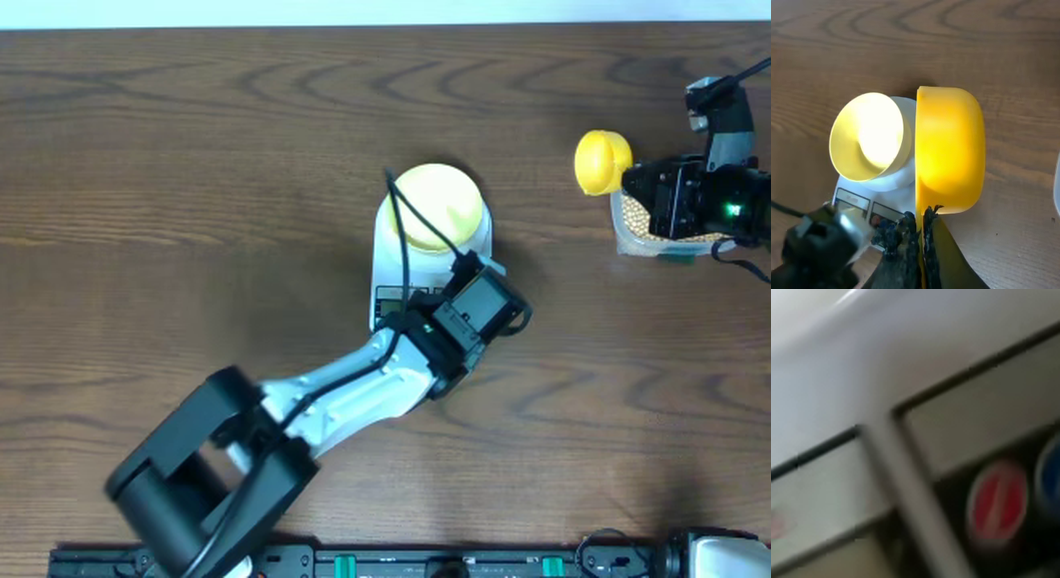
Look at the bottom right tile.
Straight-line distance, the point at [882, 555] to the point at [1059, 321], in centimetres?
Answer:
About 5.4 centimetres.
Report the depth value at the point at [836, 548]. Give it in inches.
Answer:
About 4.6 inches.
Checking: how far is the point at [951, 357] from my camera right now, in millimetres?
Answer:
About 104 millimetres.
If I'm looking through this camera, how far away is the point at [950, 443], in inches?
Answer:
About 4.2 inches.
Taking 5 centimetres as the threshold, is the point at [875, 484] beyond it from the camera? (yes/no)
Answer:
Yes.
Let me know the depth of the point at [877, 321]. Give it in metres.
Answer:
About 0.109 metres.
